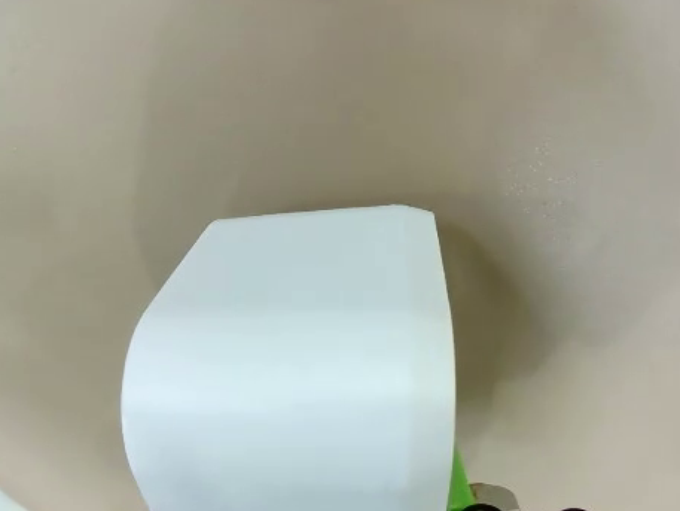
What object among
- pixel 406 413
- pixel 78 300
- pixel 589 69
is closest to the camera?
pixel 406 413

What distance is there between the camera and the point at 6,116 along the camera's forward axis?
4.94 inches

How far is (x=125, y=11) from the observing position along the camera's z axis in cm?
11.2

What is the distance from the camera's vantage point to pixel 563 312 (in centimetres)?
13.8

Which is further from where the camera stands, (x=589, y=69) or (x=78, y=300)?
(x=78, y=300)

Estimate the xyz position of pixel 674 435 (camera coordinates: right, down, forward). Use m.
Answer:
(0.117, 0.059, 0.154)

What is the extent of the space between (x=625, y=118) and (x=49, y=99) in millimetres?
143

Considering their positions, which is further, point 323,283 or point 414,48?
point 414,48

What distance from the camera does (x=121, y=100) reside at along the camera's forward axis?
12.2cm

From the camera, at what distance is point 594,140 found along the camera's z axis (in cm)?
11.7

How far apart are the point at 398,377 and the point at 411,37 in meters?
0.077

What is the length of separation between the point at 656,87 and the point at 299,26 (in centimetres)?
8.4

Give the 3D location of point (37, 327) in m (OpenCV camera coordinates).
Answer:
(-0.100, 0.022, 0.158)

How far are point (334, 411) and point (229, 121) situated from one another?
3.14 inches

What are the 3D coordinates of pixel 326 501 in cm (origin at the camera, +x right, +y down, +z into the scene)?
(-0.1, 3.5, 7.1)

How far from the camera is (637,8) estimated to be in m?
0.101

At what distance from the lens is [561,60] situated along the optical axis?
10.9cm

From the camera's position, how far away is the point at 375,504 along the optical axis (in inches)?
2.77

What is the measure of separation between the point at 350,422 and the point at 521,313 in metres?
0.086

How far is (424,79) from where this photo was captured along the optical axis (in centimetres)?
11.5

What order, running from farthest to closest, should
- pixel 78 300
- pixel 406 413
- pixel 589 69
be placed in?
pixel 78 300 > pixel 589 69 > pixel 406 413

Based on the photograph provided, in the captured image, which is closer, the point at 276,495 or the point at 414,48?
the point at 276,495

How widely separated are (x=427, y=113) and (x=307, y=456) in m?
0.081
